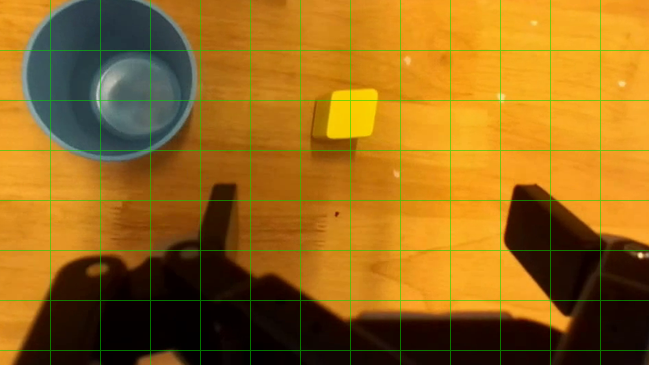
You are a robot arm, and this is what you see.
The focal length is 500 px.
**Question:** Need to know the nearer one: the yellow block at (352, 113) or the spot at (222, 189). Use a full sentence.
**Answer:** Of the yellow block at (352, 113) and the spot at (222, 189), the lower depth value goes to the spot at (222, 189).

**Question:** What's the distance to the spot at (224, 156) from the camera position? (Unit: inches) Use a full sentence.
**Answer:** In camera coordinates, the spot at (224, 156) has a depth of 12.7 inches.

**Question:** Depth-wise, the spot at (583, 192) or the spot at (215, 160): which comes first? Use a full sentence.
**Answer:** Between the spot at (583, 192) and the spot at (215, 160), the one more in the foreground is the spot at (215, 160).

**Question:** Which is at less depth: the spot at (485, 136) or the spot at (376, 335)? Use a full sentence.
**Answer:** Looking at the spot at (485, 136) and the spot at (376, 335), the camera sits closer to the spot at (376, 335).

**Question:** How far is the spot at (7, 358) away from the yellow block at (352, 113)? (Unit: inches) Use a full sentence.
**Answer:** The distance of the spot at (7, 358) from the yellow block at (352, 113) is about 10.2 inches.

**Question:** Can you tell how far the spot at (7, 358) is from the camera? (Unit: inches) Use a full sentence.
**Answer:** The spot at (7, 358) lies at roughly 11.7 inches from the camera.

